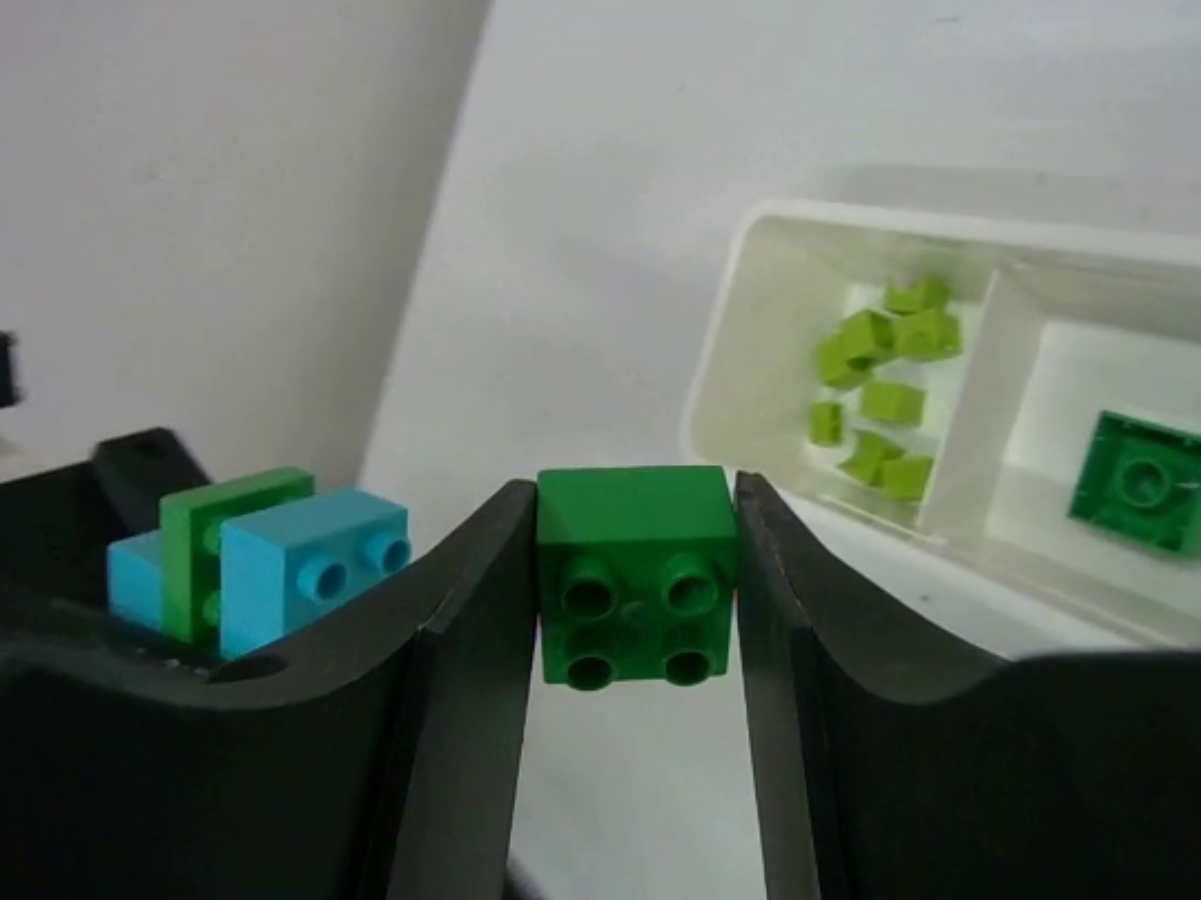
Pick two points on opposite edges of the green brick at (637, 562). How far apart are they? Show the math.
Actual size ~ 3.4 cm
Edge pixels: (634, 469), (641, 679)
Size in the image = sqrt((641 - 634)**2 + (679 - 469)**2) = 210 px
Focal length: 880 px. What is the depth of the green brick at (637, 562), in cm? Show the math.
Depth = focal length * actual size / size in the image = 880 * 3.4 / 210 = 14.2 cm
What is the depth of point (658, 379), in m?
0.42
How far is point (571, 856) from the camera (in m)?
0.41
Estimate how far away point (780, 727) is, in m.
0.09
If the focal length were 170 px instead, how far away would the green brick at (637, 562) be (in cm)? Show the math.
Depth = focal length * actual size / size in the image = 170 * 3.4 / 210 = 2.8 cm
